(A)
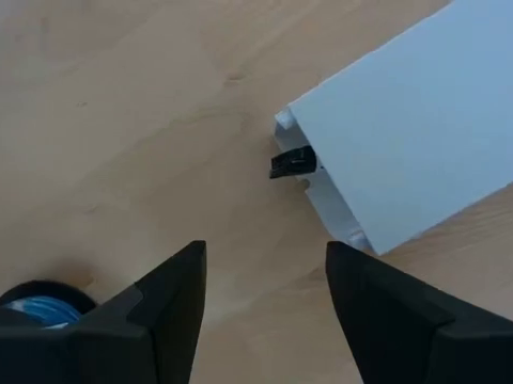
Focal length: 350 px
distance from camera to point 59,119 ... 15.2 cm
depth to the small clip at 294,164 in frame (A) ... 13.3 cm
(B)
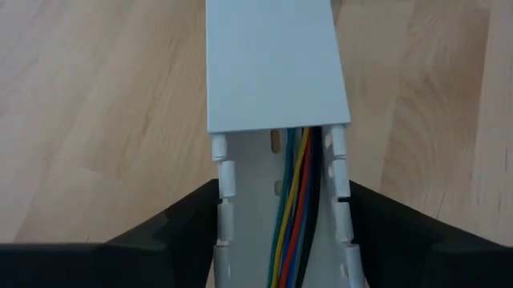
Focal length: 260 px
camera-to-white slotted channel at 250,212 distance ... 11.3 cm
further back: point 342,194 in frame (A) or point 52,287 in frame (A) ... Point 52,287 in frame (A)
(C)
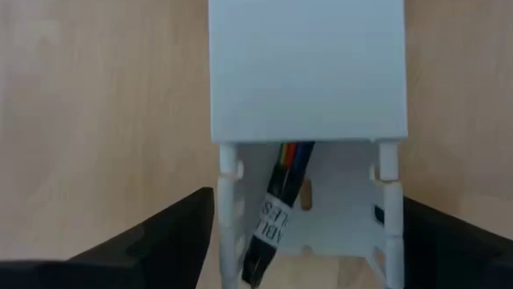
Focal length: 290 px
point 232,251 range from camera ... 8.3 cm
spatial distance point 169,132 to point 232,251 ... 7.1 cm
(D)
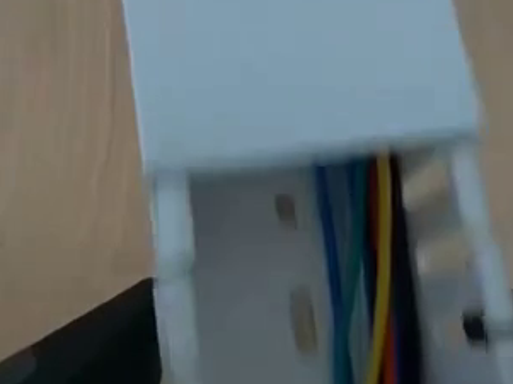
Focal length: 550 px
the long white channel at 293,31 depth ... 8.2 cm
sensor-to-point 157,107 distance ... 7.6 cm
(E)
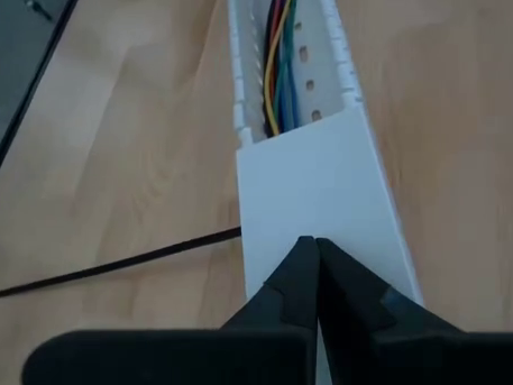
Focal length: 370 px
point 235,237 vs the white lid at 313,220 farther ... Point 235,237
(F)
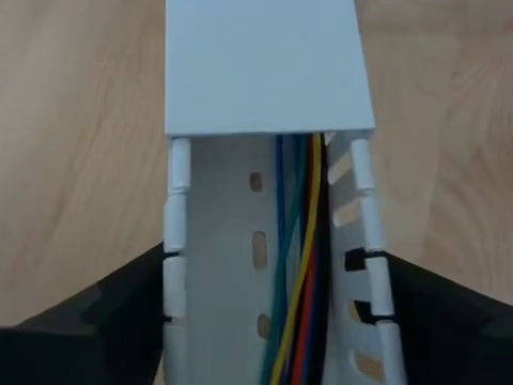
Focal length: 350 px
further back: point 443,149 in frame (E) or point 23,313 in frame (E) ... Point 23,313 in frame (E)
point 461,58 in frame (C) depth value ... 11.4 cm
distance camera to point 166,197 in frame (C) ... 13.3 cm
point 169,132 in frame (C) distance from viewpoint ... 13.3 cm
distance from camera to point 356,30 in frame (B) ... 16.2 cm
